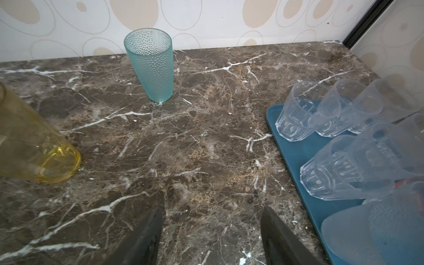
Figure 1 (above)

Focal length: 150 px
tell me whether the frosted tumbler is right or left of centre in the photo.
Left
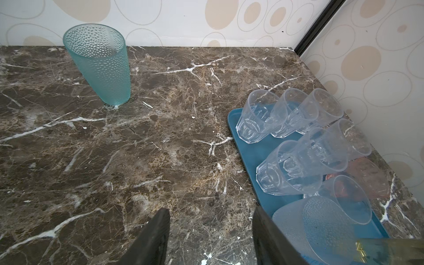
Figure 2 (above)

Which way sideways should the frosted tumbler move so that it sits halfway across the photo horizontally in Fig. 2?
Right
